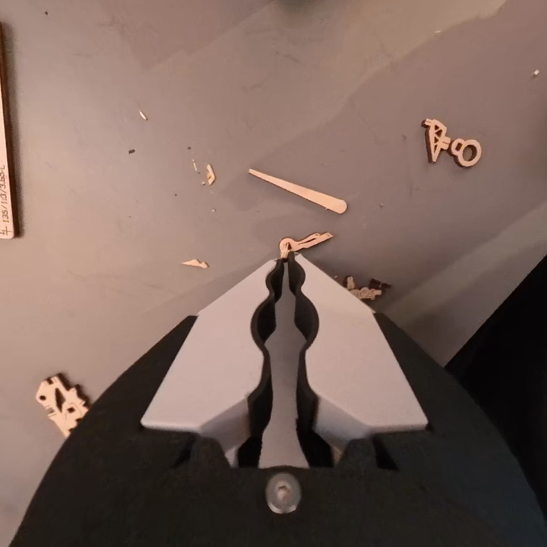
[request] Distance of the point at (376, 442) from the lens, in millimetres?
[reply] About 58 mm.
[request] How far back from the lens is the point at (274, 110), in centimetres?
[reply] About 14.7 cm.
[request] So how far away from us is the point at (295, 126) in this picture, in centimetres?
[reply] About 14.9 cm.
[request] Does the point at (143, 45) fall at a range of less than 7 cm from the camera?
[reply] No.
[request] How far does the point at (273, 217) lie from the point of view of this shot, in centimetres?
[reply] About 15.8 cm.
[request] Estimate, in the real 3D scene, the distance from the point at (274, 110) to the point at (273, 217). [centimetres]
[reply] About 5.0 cm.
